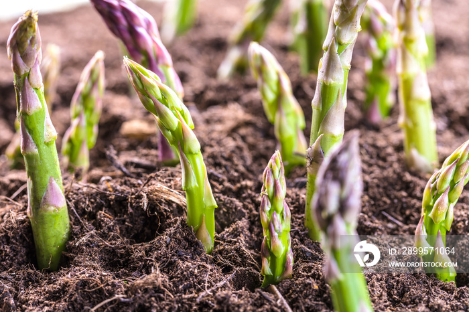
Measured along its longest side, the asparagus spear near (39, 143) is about 12.5 cm.
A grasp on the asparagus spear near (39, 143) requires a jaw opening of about 1.7 cm.
